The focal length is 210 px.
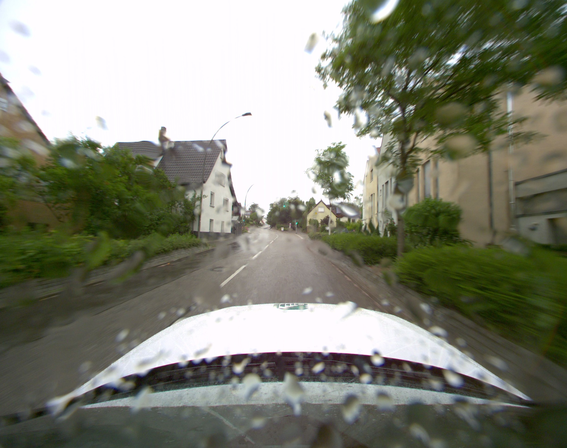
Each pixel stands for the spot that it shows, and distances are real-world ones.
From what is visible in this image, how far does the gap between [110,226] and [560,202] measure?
1837 centimetres

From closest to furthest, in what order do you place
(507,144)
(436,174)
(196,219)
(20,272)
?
(20,272)
(507,144)
(436,174)
(196,219)

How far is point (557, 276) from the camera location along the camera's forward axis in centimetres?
193

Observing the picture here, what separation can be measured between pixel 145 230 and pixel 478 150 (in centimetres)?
1455

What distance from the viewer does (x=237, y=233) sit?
26.7 m

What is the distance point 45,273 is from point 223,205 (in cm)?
1675

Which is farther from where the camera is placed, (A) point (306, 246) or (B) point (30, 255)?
(A) point (306, 246)

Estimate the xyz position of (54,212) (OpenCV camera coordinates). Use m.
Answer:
(-12.00, -0.52, 10.94)

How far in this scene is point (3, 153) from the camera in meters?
9.12

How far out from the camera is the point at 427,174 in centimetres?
1243

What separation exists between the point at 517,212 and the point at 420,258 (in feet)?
29.7

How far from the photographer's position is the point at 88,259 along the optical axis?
585cm

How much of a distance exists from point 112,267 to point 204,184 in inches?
444

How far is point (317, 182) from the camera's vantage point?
14.3 m

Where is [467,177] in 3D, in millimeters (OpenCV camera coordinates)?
(7852, -1934, 9240)

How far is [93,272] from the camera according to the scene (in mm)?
5932

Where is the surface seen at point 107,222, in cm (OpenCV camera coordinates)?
(-875, -2, 1030)

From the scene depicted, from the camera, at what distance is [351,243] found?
7.36 metres

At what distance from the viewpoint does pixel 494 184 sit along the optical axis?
9.09 meters

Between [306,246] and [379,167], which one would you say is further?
[306,246]

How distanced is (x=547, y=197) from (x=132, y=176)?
1935 centimetres

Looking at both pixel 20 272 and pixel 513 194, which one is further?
pixel 513 194

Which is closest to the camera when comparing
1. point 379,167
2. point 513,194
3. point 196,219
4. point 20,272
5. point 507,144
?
point 20,272
